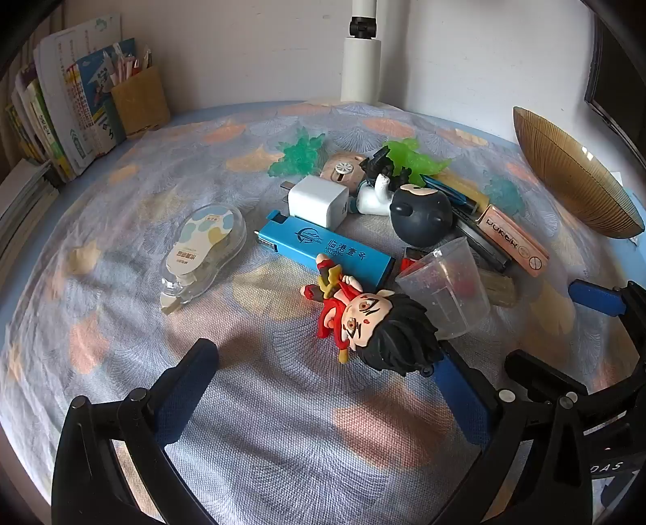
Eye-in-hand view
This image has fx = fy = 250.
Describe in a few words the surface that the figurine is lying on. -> A table with a patterned cloth
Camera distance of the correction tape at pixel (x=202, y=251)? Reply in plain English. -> The correction tape at pixel (x=202, y=251) sits about 129 mm away.
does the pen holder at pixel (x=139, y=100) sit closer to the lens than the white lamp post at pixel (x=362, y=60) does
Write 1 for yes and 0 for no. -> 0
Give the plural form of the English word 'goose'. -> It is 'geese'
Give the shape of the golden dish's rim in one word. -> Round
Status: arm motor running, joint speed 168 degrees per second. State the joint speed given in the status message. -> The joint speed is 168 degrees per second.
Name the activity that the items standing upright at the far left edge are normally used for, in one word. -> Reading
